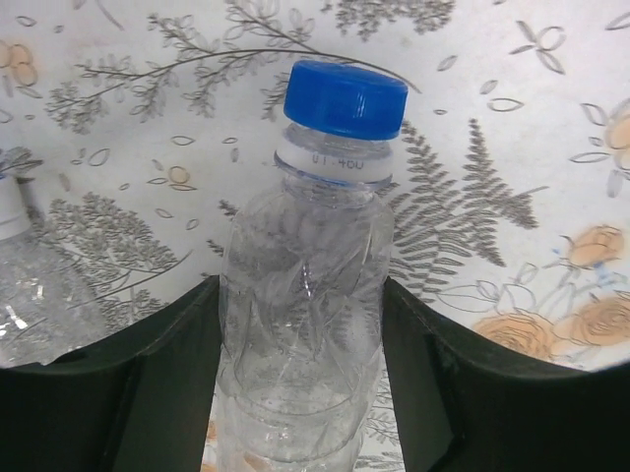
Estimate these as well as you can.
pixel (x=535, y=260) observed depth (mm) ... 150
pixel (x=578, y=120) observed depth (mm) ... 123
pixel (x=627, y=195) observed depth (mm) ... 133
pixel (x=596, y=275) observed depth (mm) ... 151
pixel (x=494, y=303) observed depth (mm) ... 162
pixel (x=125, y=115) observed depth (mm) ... 139
